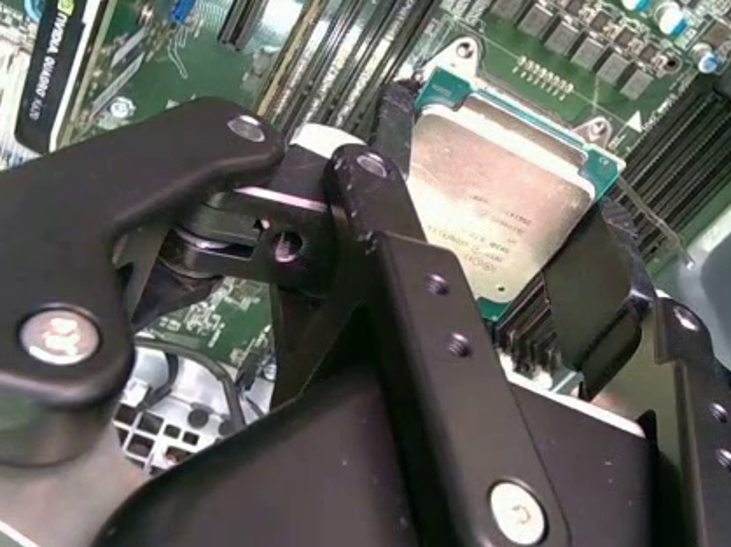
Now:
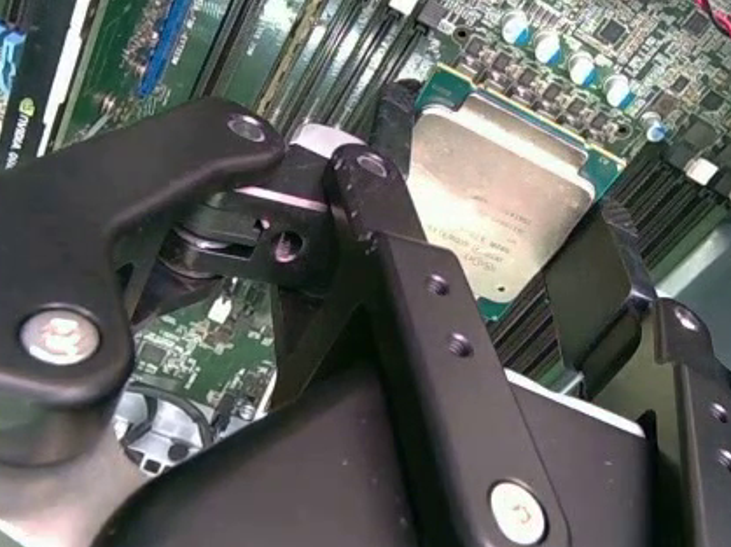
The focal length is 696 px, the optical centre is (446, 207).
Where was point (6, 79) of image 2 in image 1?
[34, 2]
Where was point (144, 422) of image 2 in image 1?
[164, 384]
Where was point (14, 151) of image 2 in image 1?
[51, 55]
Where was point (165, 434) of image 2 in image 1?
[184, 399]
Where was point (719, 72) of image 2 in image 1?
out of view
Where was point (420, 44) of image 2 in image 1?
out of view
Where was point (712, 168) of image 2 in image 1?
out of view
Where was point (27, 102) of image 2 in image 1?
out of view
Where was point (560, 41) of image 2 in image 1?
out of view
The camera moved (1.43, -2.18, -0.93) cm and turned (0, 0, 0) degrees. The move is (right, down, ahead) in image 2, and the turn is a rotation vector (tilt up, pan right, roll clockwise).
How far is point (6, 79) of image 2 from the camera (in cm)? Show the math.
Same point in image 1: (34, 2)
Lens distortion: small
Corrected for the turn = (34, 2) rotated by (0, 0, 0) degrees = (34, 2)
Disparity in y = 2 - 79 = -77 px
Pixels from centre = 2 - 207 = -205 px
Depth = (focal length * move down - pixels from centre * move ahead) / disparity = (696 * (-2.18) - (-205) * (-0.93)) / (-77) = (-1517.28 - 190.65) / (-77) = -1707.93 / (-77) = 22.2 cm
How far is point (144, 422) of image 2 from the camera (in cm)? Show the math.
Same point in image 1: (164, 384)
Lens distortion: small
Corrected for the turn = (164, 384) rotated by (0, 0, 0) degrees = (164, 384)
Disparity in y = 384 - 422 = -38 px
Pixels from centre = 384 - 207 = 177 px
Depth = (focal length * move down - pixels from centre * move ahead) / disparity = (696 * (-2.18) - 177 * (-0.93)) / (-38) = (-1517.28 - (-164.61)) / (-38) = -1352.67 / (-38) = 35.6 cm
